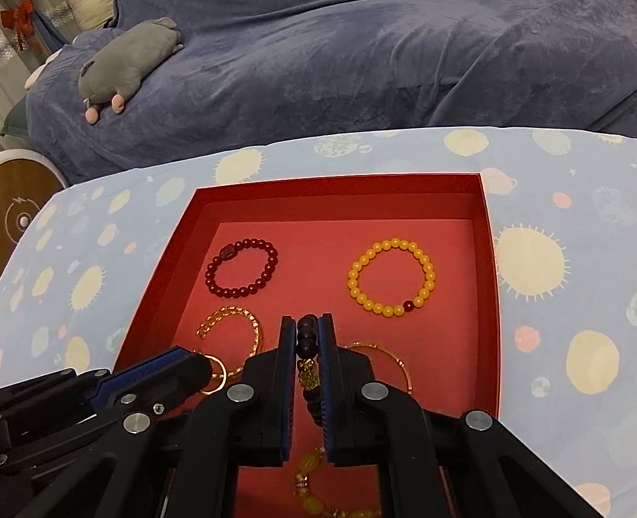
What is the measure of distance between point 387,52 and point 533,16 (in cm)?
40.4

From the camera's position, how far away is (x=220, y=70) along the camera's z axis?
0.751 metres

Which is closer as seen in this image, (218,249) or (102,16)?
(218,249)

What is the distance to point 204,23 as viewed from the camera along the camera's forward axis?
98.1cm

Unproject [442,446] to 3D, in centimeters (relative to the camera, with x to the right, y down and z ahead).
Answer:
(2.9, 4.4, 6.6)

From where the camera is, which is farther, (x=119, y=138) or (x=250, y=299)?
(x=119, y=138)

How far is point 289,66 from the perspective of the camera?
674mm

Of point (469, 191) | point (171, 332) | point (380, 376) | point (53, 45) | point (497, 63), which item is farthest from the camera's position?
point (53, 45)

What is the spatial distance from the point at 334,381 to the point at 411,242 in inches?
7.15

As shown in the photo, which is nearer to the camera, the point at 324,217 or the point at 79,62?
the point at 324,217

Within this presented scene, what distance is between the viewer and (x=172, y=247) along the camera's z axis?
26.1 centimetres

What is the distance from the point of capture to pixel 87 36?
3.128ft

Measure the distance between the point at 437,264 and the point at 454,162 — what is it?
0.381ft

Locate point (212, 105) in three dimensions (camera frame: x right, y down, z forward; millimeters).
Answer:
(-266, -386, 754)

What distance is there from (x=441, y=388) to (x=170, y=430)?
0.555ft

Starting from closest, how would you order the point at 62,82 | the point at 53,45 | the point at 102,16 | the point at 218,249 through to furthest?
the point at 218,249 → the point at 62,82 → the point at 53,45 → the point at 102,16

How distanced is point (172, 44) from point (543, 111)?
46.76 inches

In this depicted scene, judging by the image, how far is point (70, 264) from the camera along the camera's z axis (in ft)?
1.216

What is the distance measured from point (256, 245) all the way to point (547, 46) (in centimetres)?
75.4

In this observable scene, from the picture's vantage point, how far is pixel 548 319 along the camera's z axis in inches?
7.49

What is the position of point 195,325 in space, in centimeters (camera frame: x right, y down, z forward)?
(-10.2, 5.6, 26.3)

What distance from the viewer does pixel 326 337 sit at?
105mm

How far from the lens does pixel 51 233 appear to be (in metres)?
0.444
